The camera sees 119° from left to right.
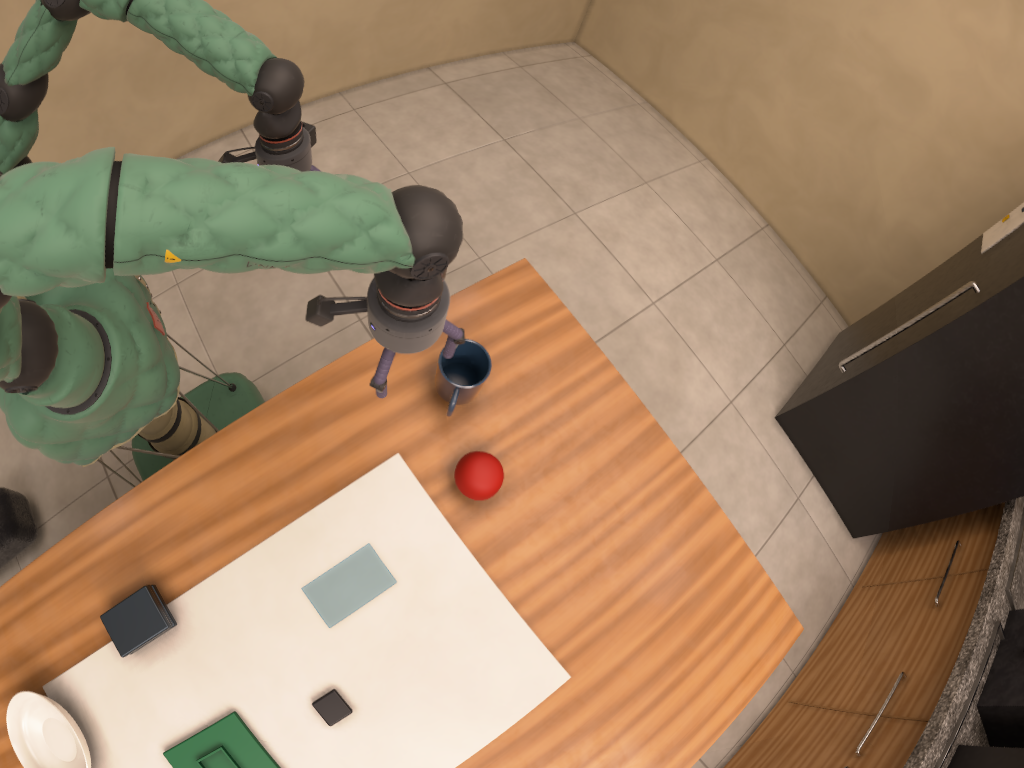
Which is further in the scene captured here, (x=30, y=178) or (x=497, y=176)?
(x=497, y=176)

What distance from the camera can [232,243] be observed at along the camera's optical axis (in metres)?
0.255

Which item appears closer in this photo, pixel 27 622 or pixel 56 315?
pixel 56 315

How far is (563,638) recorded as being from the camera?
776 millimetres

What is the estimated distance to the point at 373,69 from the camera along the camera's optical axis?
2340mm

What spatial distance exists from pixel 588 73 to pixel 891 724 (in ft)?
12.933

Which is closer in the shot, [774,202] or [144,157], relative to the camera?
[144,157]

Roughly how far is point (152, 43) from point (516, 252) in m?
1.954

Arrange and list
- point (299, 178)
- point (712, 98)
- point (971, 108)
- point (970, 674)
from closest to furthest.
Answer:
point (299, 178) → point (970, 674) → point (971, 108) → point (712, 98)

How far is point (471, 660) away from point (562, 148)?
2.564 meters

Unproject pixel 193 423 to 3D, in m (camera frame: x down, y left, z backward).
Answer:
(0.109, 0.878, -1.158)

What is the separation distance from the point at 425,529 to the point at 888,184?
284.1cm

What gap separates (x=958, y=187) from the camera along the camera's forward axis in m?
1.641

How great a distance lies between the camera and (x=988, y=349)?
1.148m

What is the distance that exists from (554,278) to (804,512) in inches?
65.38

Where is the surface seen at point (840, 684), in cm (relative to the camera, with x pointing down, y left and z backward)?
(124.5, -136.2, -145.0)

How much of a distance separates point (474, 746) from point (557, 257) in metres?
1.978

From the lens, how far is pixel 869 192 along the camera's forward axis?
2106 mm

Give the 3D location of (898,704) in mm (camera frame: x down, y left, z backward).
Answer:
(1154, -1392, -1109)

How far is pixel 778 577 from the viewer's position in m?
1.896

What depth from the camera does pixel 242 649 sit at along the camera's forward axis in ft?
2.086

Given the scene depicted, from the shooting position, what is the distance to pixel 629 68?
2909 mm

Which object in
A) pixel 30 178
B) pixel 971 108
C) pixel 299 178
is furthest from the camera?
pixel 971 108
